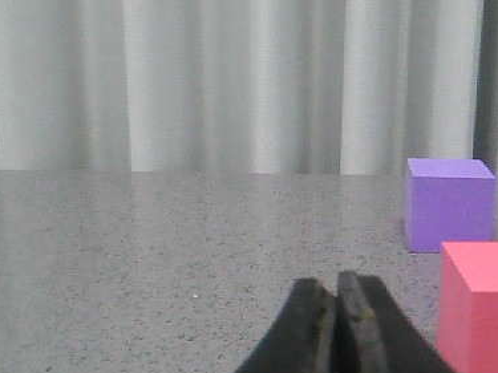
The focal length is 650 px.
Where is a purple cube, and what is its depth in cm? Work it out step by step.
Location: (449, 194)
Endpoints: (405, 205), (494, 205)
Span in the image = 494 - 405 = 89 px
Physical span: about 6.5 cm
Depth = focal length * physical span / span in the image = 650 * 6.5 / 89 = 47.5 cm
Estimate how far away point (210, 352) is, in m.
0.347
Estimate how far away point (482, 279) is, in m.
0.294
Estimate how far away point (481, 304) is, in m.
0.284
